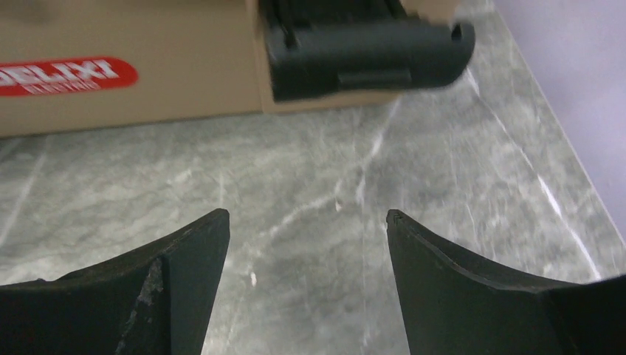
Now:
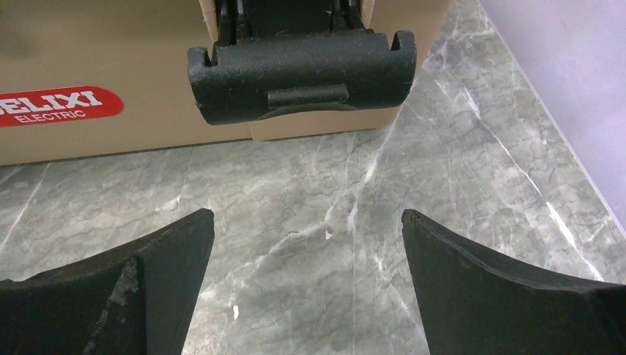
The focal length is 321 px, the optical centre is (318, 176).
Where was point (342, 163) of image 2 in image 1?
[349, 137]
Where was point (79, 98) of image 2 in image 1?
[94, 69]
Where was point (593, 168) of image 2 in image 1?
[579, 145]
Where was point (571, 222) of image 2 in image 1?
[558, 194]
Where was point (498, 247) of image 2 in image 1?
[494, 218]
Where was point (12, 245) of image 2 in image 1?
[24, 218]
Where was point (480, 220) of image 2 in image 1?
[478, 192]
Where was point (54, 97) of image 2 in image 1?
[68, 67]
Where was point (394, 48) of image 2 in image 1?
[454, 37]
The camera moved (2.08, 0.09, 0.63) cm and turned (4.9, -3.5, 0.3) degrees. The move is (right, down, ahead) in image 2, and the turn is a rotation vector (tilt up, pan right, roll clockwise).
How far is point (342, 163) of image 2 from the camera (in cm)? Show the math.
In image 1: (349, 137)
Lens distortion: small
Corrected for the turn = (349, 137) rotated by (-4.9, 3.5, -0.3) degrees = (369, 164)
Shift in x = 369 − 342 = 27 px
Pixels from centre = 369 − 318 = 51 px
Depth = (focal length × move right − pixels from centre × move ahead) / shift = (321 × 2.08 − 51 × 0.63) / 27 = (667.68 − 32.13) / 27 = 635.55 / 27 = 23.5 cm
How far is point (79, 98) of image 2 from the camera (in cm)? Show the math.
In image 1: (94, 69)
Lens distortion: small
Corrected for the turn = (94, 69) rotated by (-4.9, 3.5, -0.3) degrees = (126, 103)
Shift in x = 126 − 79 = 47 px
Pixels from centre = 126 − 318 = -192 px
Depth = (focal length × move right − pixels from centre × move ahead) / shift = (321 × 2.08 − (-192) × 0.63) / 47 = (667.68 − (-120.96)) / 47 = 788.64 / 47 = 16.8 cm
